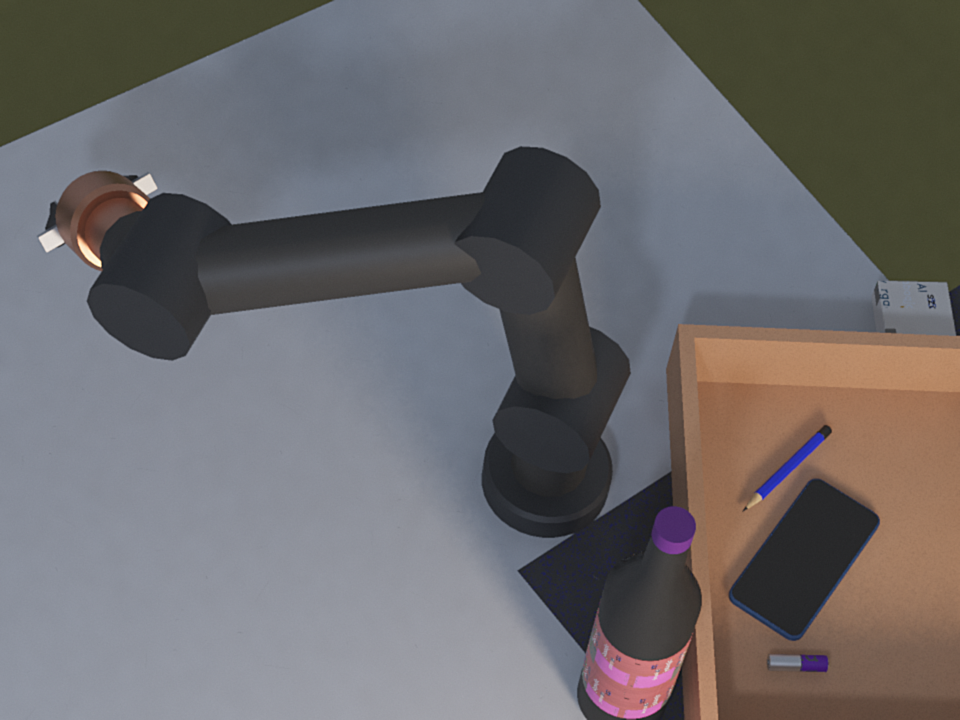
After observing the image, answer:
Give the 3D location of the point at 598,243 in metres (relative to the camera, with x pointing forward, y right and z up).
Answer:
(2.058, 0.113, 0.111)

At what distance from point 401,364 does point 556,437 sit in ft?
0.862

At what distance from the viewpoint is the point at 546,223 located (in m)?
1.585

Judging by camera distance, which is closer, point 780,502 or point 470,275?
point 470,275

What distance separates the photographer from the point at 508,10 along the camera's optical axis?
87.01 inches

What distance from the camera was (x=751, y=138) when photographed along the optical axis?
2142 mm

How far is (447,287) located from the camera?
6.619ft

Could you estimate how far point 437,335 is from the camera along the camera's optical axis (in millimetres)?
1987

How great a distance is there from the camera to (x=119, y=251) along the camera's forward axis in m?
1.608

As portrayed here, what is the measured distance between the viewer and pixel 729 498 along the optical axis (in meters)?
1.912

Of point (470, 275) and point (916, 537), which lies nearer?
point (470, 275)

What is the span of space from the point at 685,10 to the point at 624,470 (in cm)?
162.8

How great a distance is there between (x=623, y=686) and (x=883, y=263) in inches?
62.50

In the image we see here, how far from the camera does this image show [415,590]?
1.844m

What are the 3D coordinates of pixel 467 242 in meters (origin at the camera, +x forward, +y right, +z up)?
(1.586, -0.009, 0.087)

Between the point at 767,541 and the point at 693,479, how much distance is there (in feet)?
0.330
